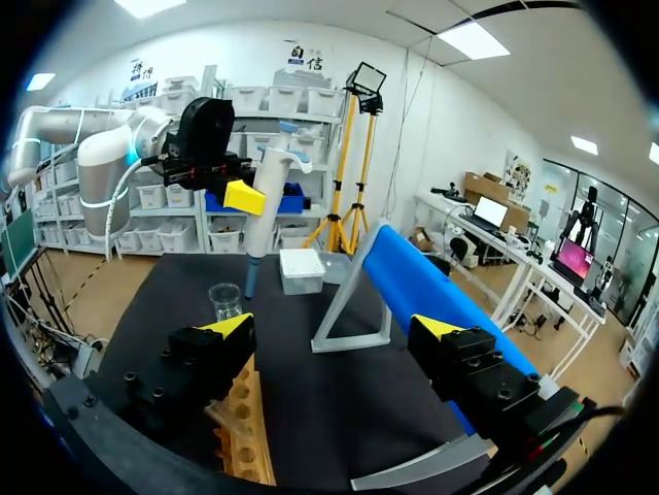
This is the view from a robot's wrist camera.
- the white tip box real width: 4.4 inches
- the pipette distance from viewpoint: 7.8 inches
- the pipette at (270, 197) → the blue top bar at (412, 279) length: 6.4 inches
